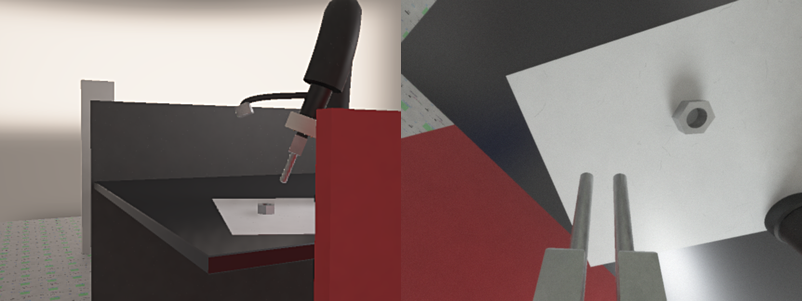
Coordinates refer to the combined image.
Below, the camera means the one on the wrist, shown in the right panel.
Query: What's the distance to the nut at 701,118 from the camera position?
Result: 8.3 inches
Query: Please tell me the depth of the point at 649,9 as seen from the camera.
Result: 7.1 inches
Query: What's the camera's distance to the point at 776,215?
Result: 10.4 inches
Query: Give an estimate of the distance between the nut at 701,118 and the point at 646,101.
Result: 2.8 inches
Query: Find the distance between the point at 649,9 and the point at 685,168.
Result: 8.0 inches
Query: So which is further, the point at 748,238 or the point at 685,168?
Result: the point at 748,238
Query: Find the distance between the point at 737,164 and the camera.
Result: 9.7 inches
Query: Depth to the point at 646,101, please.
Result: 8.4 inches
